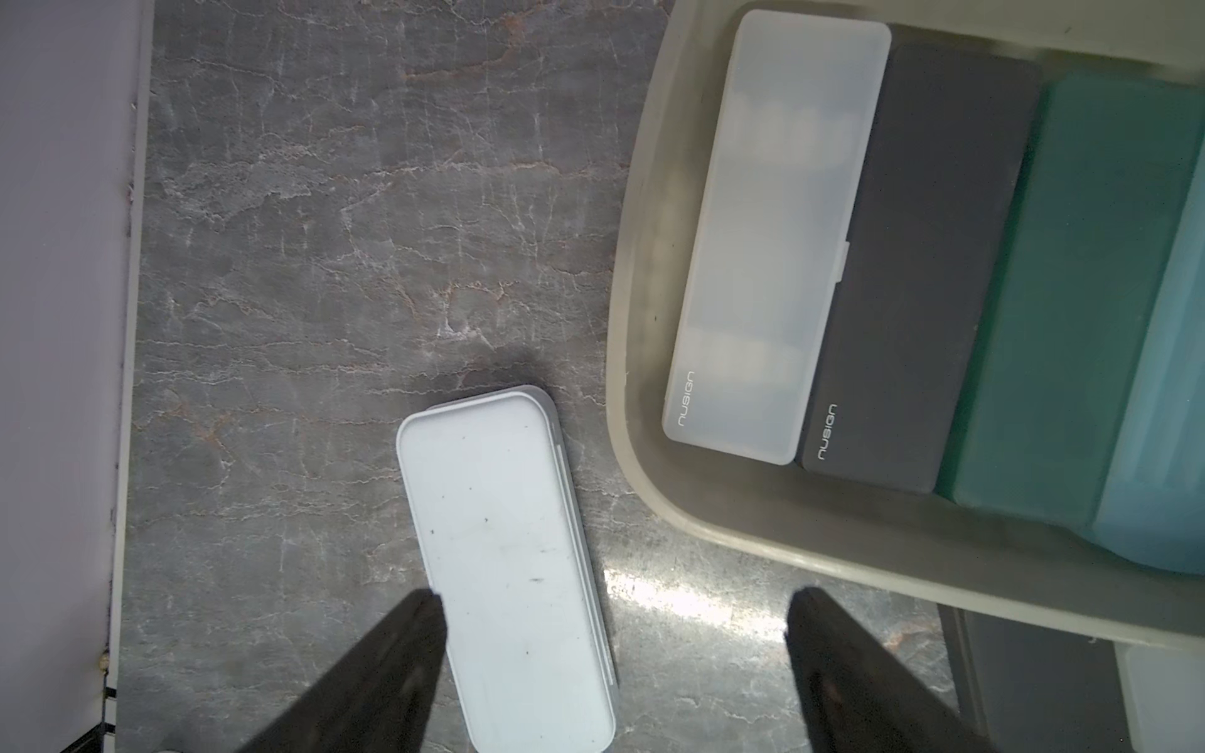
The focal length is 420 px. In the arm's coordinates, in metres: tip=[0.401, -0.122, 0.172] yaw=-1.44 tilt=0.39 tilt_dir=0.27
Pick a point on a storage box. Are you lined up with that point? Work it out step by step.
Storage box: at (901, 542)
Spot straight below the gripper: (618, 472)
Gap right in the picture ≈ 0.134 m
Gap up in the picture ≈ -0.035 m
Picture right, in the arm's axes = (cos(yaw), sin(yaw)) = (cos(-1.44), sin(-1.44)) = (0.130, -0.991)
Picture up, in the arm's axes = (-sin(yaw), cos(yaw)) = (0.991, 0.130)
Move = gap right × picture right + gap up × picture up = 0.134 × (0.130, -0.991) + (-0.035) × (0.991, 0.130) = (-0.017, -0.137) m
Goal = tip + move = (0.401, -0.122) + (-0.017, -0.137) = (0.384, -0.259) m
Distance to move = √((-0.017)² + (-0.137)²) = 0.138 m
Lined up (within 0.02 m)? 0.138 ≥ 0.02, so no
